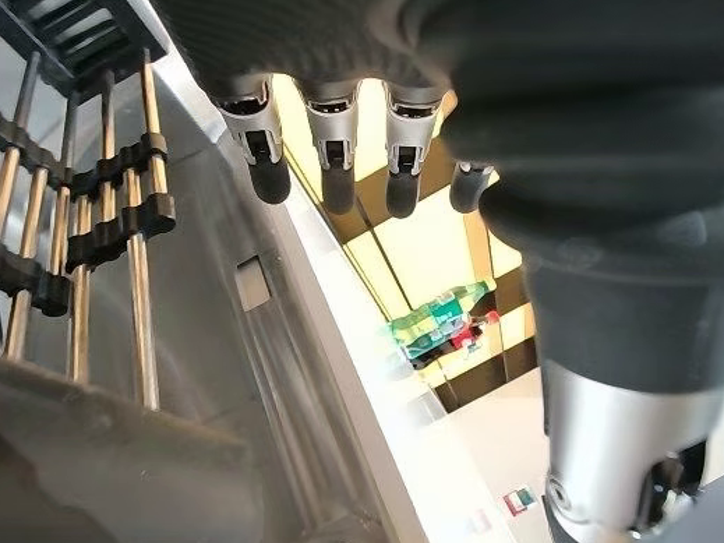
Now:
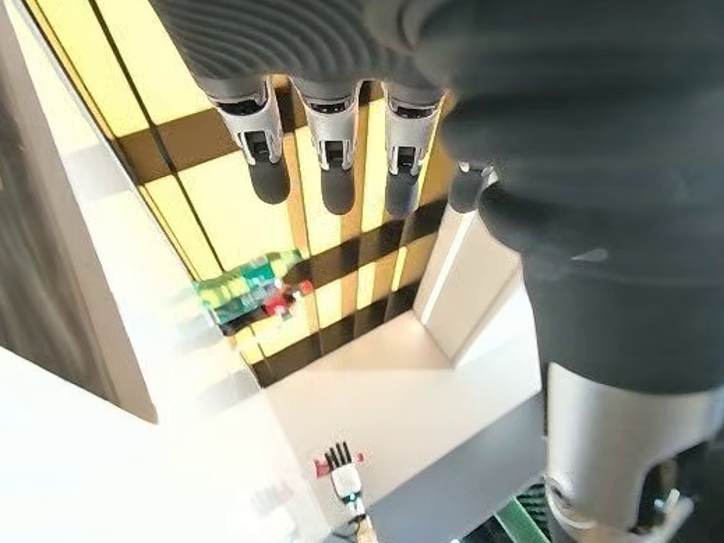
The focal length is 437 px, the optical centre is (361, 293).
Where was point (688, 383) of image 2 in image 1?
on the gripper
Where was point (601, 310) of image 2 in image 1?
on the gripper
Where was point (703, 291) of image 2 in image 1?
on the gripper
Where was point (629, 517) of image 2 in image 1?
on the gripper
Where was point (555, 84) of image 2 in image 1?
on the gripper
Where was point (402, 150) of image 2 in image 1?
on the gripper
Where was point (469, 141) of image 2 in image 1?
on the gripper
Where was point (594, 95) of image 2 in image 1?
on the gripper
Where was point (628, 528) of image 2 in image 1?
on the gripper
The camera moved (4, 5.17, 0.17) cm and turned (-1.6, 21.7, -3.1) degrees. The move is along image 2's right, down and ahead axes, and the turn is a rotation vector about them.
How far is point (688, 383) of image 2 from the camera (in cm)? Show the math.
Match in image 1: it moves with the camera, so can't triangulate
Depth by eye ≈ 7.6 cm
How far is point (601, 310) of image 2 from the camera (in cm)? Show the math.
Match in image 1: it moves with the camera, so can't triangulate
Depth by eye ≈ 7.3 cm
